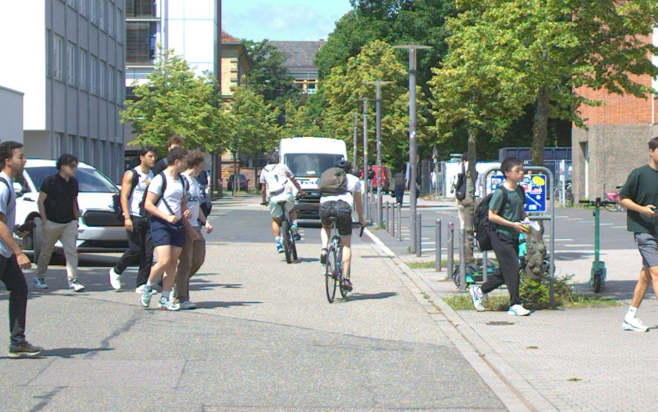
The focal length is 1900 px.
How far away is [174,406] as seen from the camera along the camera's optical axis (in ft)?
42.2

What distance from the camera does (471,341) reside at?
18059 millimetres

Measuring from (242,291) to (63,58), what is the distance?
56.6 meters

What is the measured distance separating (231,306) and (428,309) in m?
2.28

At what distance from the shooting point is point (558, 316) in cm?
2052

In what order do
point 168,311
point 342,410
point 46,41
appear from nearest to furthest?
point 342,410 → point 168,311 → point 46,41

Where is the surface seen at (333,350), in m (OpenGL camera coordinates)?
(0.04, -1.28, -16.94)

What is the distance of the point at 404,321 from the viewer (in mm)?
20273

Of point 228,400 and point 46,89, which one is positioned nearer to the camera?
point 228,400

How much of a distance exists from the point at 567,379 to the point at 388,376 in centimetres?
140

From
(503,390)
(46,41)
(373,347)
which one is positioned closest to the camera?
(503,390)

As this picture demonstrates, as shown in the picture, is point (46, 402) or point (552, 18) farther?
point (552, 18)

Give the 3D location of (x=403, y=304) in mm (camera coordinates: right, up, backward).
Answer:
(889, -1169, -22600)

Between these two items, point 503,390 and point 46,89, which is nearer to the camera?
point 503,390

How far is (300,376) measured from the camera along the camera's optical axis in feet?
49.1

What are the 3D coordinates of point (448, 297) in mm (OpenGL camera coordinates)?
(1499, -1139, -23803)

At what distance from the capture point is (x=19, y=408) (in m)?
12.6

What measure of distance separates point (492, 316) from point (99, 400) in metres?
7.97

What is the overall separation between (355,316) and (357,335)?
6.86ft

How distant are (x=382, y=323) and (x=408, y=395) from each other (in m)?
6.20

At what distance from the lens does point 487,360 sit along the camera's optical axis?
53.9ft

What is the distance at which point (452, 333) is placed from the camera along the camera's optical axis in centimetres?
1886

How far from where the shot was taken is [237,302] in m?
22.7
